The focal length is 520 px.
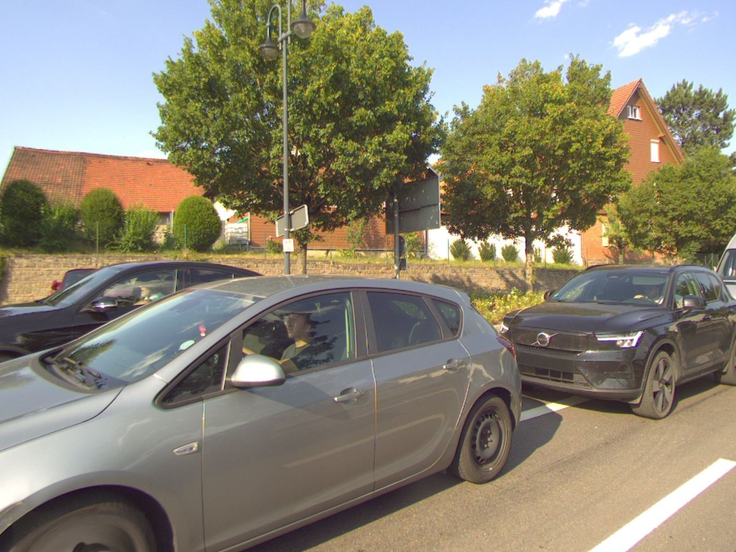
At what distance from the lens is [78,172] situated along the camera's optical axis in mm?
37884

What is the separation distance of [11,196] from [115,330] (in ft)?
67.2

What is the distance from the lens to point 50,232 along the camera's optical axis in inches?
785

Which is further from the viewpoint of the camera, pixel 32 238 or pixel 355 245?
pixel 355 245

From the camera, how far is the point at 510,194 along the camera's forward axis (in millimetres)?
17463

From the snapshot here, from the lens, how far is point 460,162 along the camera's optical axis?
1831 centimetres

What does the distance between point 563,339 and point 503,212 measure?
13.1 meters

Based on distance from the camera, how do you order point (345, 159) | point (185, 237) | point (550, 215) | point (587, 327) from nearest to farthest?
point (587, 327) < point (345, 159) < point (550, 215) < point (185, 237)

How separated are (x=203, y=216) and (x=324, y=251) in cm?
714

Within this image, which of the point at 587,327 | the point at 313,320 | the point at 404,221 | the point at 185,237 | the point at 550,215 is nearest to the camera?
the point at 313,320

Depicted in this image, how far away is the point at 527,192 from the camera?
1794 centimetres

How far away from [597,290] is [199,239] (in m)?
18.3

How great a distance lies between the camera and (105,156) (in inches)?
1616

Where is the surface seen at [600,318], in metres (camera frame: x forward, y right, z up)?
(5.50, 2.44, -0.43)

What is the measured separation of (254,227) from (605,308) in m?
21.9

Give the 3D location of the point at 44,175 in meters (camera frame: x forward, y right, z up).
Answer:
(36.52, -23.22, 6.94)

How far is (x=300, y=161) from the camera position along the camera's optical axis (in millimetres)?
13424

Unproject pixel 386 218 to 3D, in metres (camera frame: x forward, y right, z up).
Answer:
(13.30, 0.48, 1.44)

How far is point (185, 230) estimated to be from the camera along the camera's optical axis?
867 inches

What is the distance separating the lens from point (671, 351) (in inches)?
229

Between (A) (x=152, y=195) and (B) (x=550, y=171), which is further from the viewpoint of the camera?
(A) (x=152, y=195)

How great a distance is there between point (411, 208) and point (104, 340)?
12.6 m
